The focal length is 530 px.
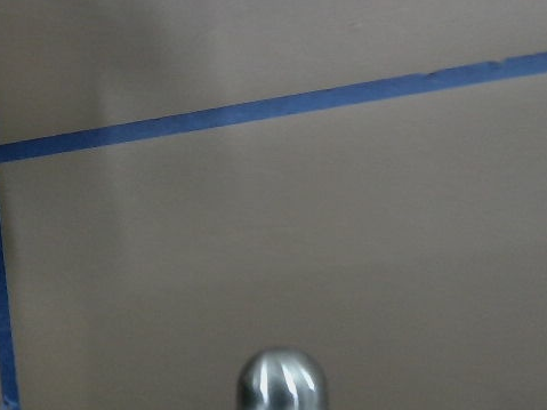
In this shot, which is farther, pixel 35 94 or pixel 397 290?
pixel 35 94

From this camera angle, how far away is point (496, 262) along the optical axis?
0.825ft

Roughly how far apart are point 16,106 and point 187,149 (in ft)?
0.328

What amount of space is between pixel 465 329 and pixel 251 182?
0.398 ft

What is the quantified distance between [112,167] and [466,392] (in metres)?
0.204

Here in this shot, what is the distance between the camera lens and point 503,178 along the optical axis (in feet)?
0.825

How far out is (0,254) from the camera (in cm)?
28.1

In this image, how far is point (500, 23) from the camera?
0.252 meters

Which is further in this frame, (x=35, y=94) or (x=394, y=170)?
(x=35, y=94)

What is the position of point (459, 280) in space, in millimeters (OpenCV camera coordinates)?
(86, 35, 253)

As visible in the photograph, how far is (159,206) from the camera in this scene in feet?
0.888

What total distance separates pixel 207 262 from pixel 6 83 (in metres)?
0.148

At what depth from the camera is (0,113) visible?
28.2 centimetres

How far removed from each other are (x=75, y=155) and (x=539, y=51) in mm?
234

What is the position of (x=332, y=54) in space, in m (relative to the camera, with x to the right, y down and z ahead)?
(0.029, -0.074, 0.261)

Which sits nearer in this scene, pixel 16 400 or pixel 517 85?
pixel 517 85

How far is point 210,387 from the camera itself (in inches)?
10.40

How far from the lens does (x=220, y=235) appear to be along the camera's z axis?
0.874ft

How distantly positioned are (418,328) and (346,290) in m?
0.037

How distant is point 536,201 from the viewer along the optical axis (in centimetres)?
25.0

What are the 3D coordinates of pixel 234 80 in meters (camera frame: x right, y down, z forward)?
(-0.020, -0.063, 0.267)
